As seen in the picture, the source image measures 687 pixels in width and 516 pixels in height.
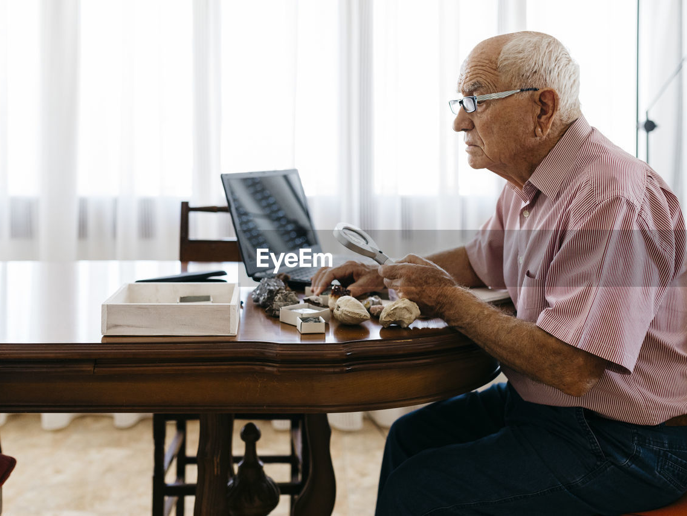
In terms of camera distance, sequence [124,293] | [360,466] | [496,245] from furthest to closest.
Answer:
[360,466] → [496,245] → [124,293]

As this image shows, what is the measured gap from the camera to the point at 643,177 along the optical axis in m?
1.12

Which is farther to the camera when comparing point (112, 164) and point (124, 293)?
point (112, 164)

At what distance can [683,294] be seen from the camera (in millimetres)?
1161

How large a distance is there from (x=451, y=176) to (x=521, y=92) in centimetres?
159

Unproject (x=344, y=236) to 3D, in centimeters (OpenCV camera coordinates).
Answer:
(0, -4, 126)

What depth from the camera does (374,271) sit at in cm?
137

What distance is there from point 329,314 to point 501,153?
48 cm

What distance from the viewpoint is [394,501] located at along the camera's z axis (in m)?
1.14

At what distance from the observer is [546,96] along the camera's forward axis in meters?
1.21

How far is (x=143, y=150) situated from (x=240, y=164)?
428 mm

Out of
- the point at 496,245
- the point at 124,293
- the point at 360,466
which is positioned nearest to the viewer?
the point at 124,293

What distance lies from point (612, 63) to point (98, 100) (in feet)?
7.34

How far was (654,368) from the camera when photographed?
1123 millimetres

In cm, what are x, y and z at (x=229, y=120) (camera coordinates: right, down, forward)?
(-50, -61, 279)

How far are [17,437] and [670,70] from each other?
318 cm

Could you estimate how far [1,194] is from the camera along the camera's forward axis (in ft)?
8.93

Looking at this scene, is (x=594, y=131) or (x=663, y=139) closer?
(x=594, y=131)

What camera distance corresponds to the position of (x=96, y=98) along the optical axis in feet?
8.97

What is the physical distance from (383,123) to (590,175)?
1.74 meters

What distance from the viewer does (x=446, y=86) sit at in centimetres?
275

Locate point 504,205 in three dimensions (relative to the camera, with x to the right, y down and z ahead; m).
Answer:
(0.40, -0.13, 1.55)

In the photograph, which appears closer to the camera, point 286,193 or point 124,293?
point 124,293
